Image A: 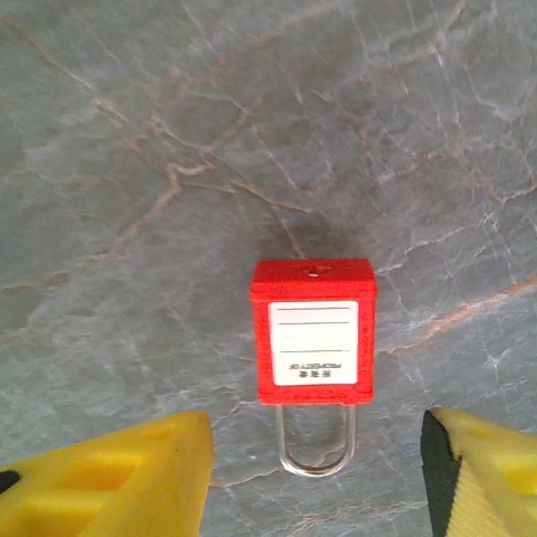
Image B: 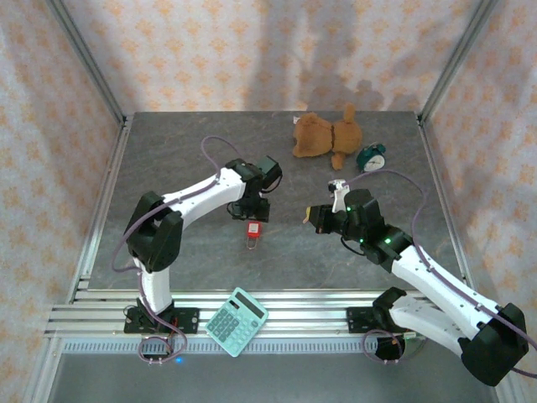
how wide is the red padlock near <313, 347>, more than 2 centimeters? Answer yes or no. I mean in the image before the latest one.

Yes.

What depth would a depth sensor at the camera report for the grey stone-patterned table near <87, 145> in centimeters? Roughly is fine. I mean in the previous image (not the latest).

14

